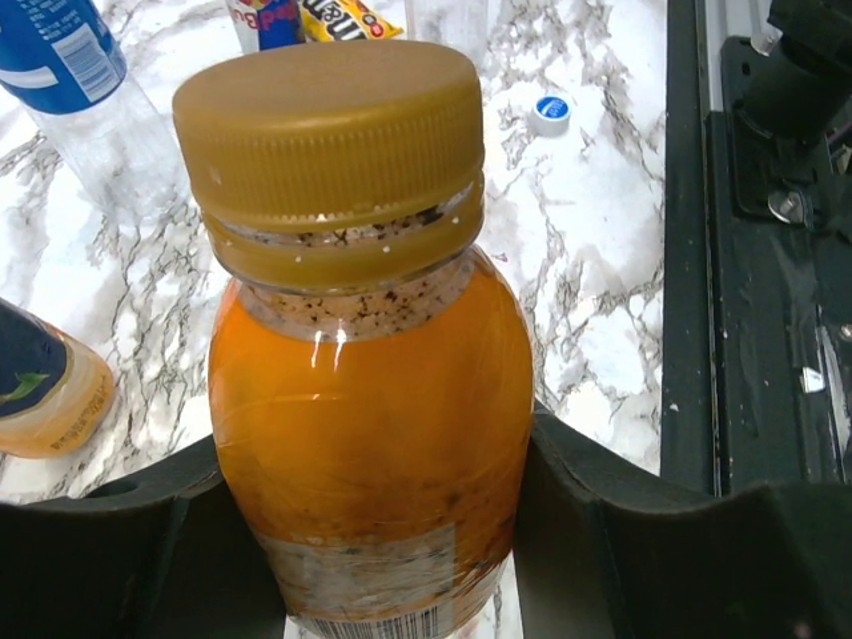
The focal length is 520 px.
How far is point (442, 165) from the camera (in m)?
0.06
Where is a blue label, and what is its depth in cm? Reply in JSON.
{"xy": [63, 65], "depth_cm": 26.1}
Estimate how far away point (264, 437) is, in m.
0.07
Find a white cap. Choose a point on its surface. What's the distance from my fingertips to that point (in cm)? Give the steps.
Where the fingertips would meet: at (407, 391), depth: about 14.9 cm
White cap: at (551, 112), depth: about 39.6 cm
Forward = object depth - fingertip depth = 39.6 - 14.9 = 24.7 cm
Right of the fingertips: about 10.0 cm
Down from the fingertips: about -18.2 cm
Straight-line distance = sqrt(forward^2 + right^2 + down^2) = sqrt(24.7^2 + 10.0^2 + (-18.2)^2) = 32.3 cm
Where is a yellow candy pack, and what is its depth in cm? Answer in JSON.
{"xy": [329, 20], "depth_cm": 43.7}
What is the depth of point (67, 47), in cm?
25.7
